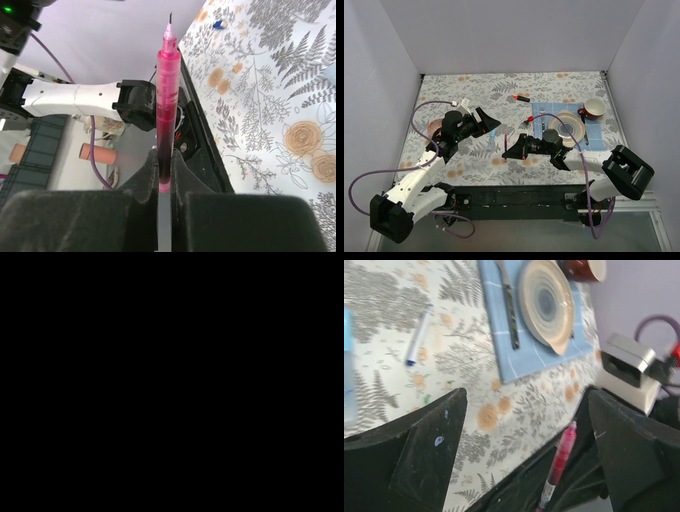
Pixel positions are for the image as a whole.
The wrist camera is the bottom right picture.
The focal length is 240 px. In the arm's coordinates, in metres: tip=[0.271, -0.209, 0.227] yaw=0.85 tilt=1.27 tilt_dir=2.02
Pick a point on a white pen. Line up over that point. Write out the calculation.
White pen: pixel (419, 336)
Going straight down, the gripper lands at: (389, 402)
Error right in the picture ≈ 0.024 m
Error up in the picture ≈ 0.083 m
Picture right, in the arm's axes = (cos(yaw), sin(yaw)) = (cos(0.85), sin(0.85)) = (0.660, 0.751)
Picture up, in the arm's axes = (-sin(yaw), cos(yaw)) = (-0.751, 0.660)
Move = error right × picture right + error up × picture up = 0.024 × (0.660, 0.751) + 0.083 × (-0.751, 0.660) = (-0.046, 0.073) m
Goal = tip + move = (0.271, -0.209) + (-0.046, 0.073) = (0.225, -0.136) m
Distance to move = √((-0.046)² + 0.073²) = 0.086 m
Lined up already (within 0.02 m)? 0.086 ≥ 0.02, so no
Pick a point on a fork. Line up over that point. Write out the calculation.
Fork: pixel (506, 283)
Going straight down, the gripper lands at: (389, 402)
Error right in the picture ≈ 0.163 m
Error up in the picture ≈ 0.213 m
Picture right, in the arm's axes = (cos(yaw), sin(yaw)) = (cos(0.85), sin(0.85)) = (0.660, 0.751)
Picture up, in the arm's axes = (-sin(yaw), cos(yaw)) = (-0.751, 0.660)
Move = error right × picture right + error up × picture up = 0.163 × (0.660, 0.751) + 0.213 × (-0.751, 0.660) = (-0.052, 0.263) m
Goal = tip + move = (0.271, -0.209) + (-0.052, 0.263) = (0.219, 0.054) m
Distance to move = √((-0.052)² + 0.263²) = 0.268 m
Lined up already (within 0.02 m)? 0.268 ≥ 0.02, so no
